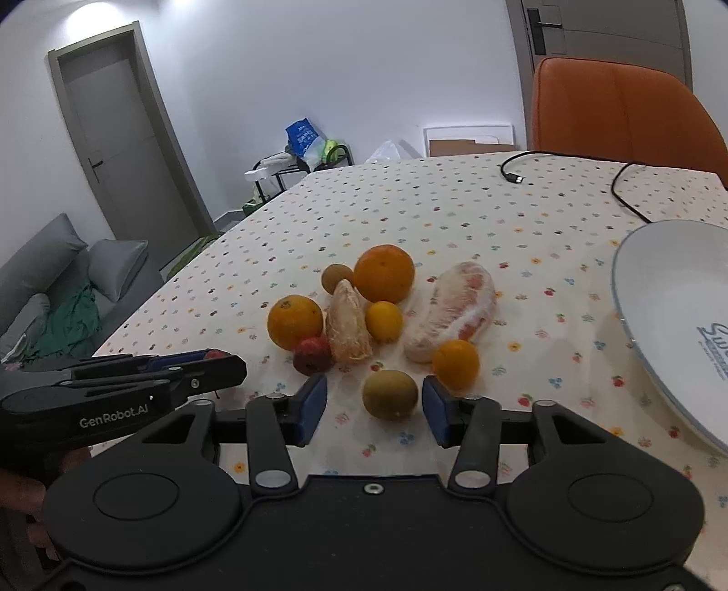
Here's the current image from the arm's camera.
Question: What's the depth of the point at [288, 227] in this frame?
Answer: 0.40 metres

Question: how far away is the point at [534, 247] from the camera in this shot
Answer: 0.25 metres

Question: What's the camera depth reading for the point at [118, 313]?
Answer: 1.25 metres

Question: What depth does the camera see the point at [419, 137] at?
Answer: 1.64 metres

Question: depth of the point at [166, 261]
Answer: 2.37 metres

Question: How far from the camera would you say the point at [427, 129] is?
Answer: 1.57 metres

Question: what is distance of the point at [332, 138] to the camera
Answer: 1.84 metres

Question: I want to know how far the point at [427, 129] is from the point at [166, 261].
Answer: 2.18 metres

